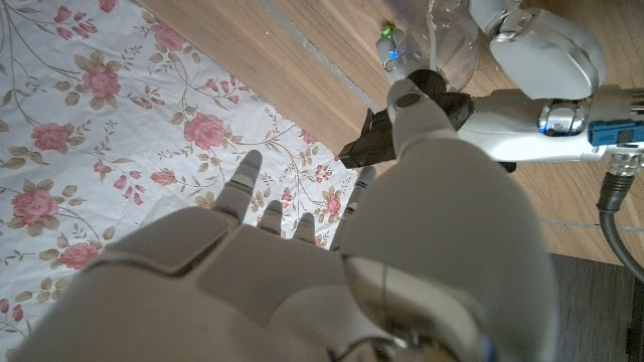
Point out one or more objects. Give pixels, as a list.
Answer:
- bottle (444,42)
- pump cap (386,31)

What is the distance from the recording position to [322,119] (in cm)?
53.2

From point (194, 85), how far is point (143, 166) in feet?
0.646

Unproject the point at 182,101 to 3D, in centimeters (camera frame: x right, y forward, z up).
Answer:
(-32.0, 49.9, 18.1)

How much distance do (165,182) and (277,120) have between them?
29.2 cm

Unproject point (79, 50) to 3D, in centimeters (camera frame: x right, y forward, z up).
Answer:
(-46.7, 42.5, 24.2)

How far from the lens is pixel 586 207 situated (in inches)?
15.75

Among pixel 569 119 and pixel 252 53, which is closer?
pixel 569 119

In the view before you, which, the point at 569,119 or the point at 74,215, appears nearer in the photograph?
the point at 569,119

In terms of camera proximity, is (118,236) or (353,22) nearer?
(353,22)

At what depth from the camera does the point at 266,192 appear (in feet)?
1.950

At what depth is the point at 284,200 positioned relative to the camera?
618 millimetres

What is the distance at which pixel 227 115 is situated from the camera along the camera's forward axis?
543 millimetres

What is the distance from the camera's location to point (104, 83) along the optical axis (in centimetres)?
44.2

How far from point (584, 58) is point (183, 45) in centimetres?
63.7

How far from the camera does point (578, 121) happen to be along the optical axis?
0.508 ft

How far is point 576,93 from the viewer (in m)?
0.147

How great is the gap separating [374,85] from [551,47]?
0.804 ft
